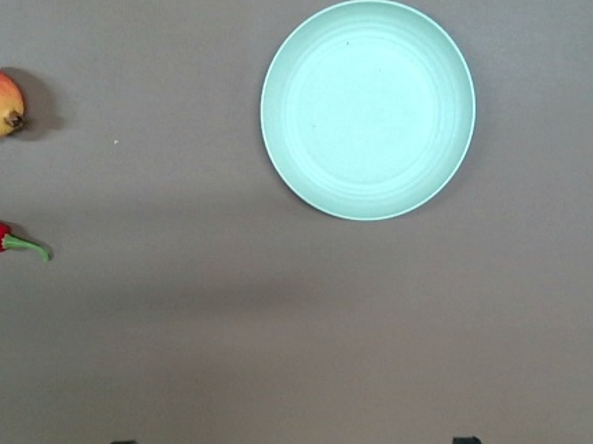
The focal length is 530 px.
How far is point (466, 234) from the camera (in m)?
0.60
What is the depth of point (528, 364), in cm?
64.0
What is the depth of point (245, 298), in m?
0.63
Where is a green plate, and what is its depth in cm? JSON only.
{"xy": [369, 109], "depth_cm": 56.6}
